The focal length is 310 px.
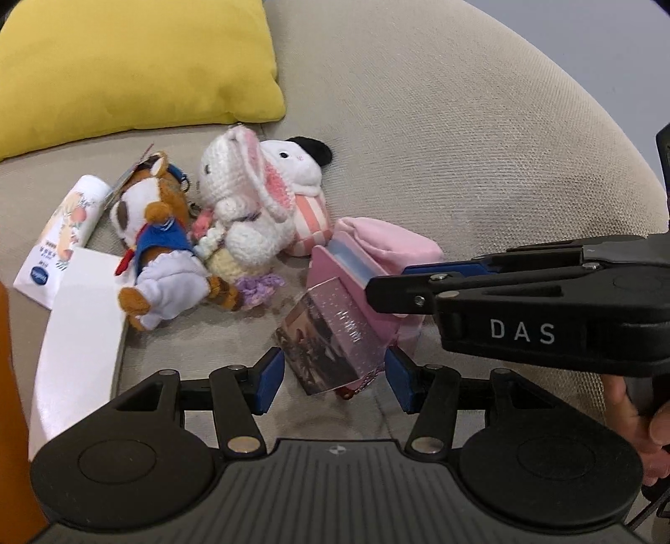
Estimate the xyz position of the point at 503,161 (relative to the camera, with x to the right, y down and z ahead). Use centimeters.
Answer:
(11.8, -8.4, 18.7)

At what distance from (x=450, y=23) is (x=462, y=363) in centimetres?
31.1

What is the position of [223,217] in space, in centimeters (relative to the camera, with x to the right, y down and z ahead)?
(-7.2, -4.0, 18.8)

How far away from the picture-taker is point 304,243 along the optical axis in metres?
0.26

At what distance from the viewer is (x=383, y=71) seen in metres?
0.25

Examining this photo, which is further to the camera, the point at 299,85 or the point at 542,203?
the point at 299,85

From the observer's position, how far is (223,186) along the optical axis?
0.612 feet

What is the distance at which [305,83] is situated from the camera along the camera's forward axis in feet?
1.03

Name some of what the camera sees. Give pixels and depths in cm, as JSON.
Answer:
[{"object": "flat white box", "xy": [80, 331], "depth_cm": 14.4}, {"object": "pink card binder", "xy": [345, 271], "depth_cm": 17.6}, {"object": "brown dog plush", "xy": [155, 247], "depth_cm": 16.4}, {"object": "white crochet rabbit", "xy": [247, 205], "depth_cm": 19.0}, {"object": "pink pouch", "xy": [390, 247], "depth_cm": 19.0}, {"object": "glittery photo card pack", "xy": [331, 339], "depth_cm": 16.8}]

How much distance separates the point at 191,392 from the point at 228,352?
0.13 meters

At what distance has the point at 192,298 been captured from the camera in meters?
0.17

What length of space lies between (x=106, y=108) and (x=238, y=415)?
0.34m

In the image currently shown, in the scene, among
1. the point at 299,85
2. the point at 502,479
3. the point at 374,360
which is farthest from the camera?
the point at 299,85

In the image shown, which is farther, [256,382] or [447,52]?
[447,52]

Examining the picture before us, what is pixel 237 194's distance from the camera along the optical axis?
0.624ft

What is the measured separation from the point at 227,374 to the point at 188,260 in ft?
0.34

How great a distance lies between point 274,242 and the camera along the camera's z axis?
0.20 meters

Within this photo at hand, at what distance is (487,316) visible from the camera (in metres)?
0.08
